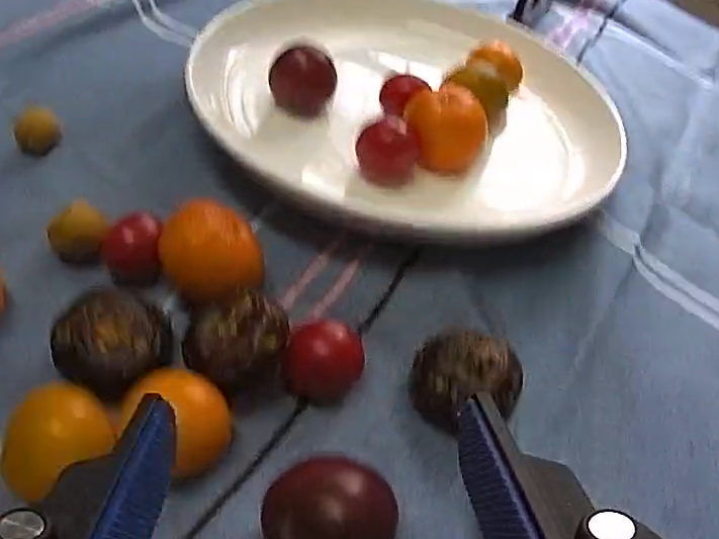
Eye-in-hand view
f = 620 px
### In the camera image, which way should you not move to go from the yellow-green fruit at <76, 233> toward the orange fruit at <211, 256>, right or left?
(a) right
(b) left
(b) left

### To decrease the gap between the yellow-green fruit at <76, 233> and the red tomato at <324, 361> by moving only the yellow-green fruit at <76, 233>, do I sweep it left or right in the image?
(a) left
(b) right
(b) right

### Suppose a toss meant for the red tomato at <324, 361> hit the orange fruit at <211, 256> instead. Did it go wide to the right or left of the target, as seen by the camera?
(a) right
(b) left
(b) left

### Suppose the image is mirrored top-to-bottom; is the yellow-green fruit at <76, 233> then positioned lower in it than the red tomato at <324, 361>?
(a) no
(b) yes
(b) yes

